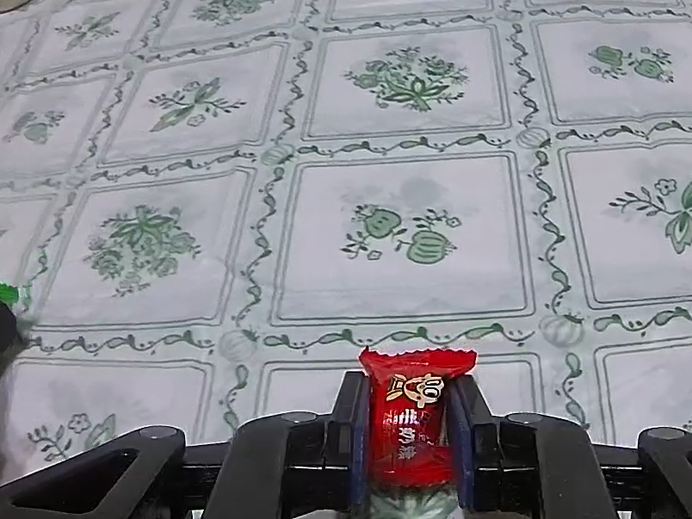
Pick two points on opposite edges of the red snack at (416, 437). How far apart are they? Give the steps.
Real span ≈ 3.1 cm
Edge pixels: (416, 486), (417, 351)
Span in pixels = √((417 − 416)² + (486 − 351)²) = 135 px
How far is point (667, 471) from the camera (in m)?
0.077
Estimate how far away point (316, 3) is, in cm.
32.6
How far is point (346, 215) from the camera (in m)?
0.229
